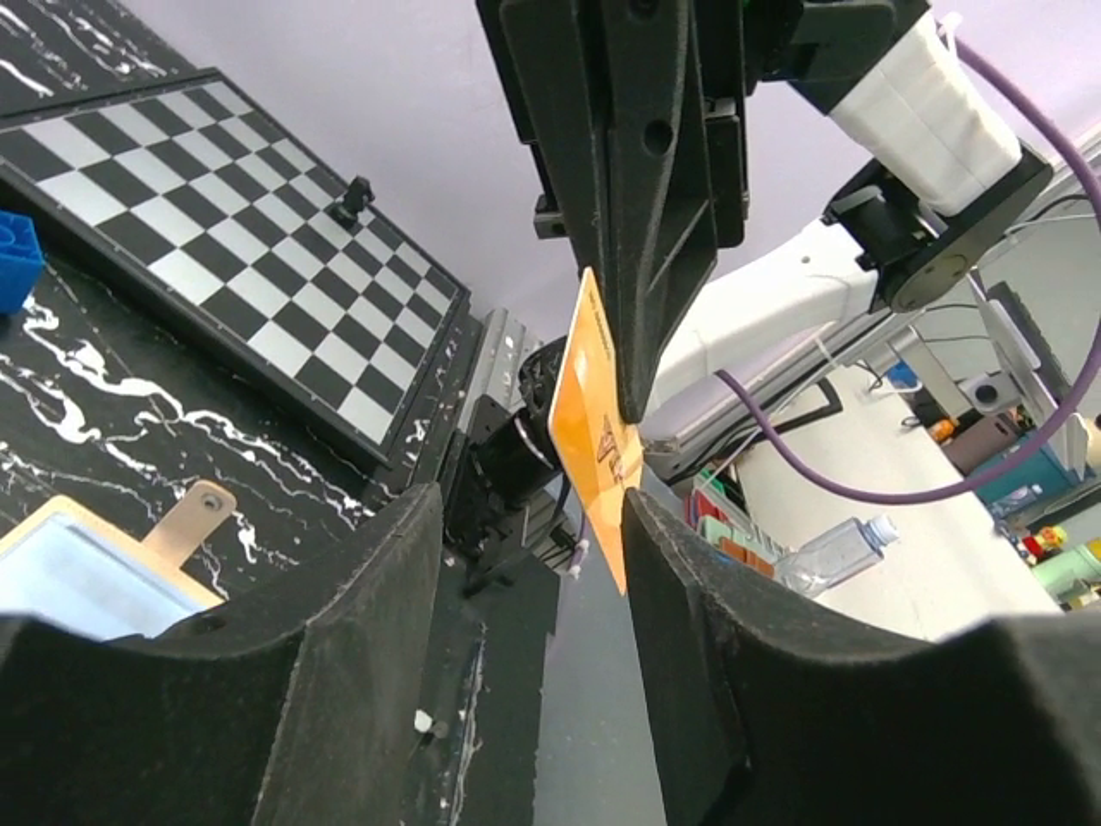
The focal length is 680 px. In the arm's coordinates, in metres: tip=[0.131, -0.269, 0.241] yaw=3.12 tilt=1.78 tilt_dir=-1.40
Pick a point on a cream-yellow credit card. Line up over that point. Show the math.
Cream-yellow credit card: at (597, 446)
Where the gripper would land: below the picture
Offset right in the picture ≈ 0.016 m
Offset up in the picture ≈ 0.027 m
Picture right, in the arm's axes = (cos(yaw), sin(yaw)) = (cos(3.12), sin(3.12)) = (-1.000, 0.022)
Picture up, in the arm's axes = (-sin(yaw), cos(yaw)) = (-0.022, -1.000)
Move = offset right × picture right + offset up × picture up = 0.016 × (-1.000, 0.022) + 0.027 × (-0.022, -1.000) = (-0.017, -0.027) m
Target = tip + move = (0.131, -0.269) + (-0.017, -0.027) = (0.114, -0.296) m
Distance to move = √((-0.017)² + (-0.027)²) = 0.032 m
Already lined up (within 0.02 m)? 0.032 ≥ 0.02, so no
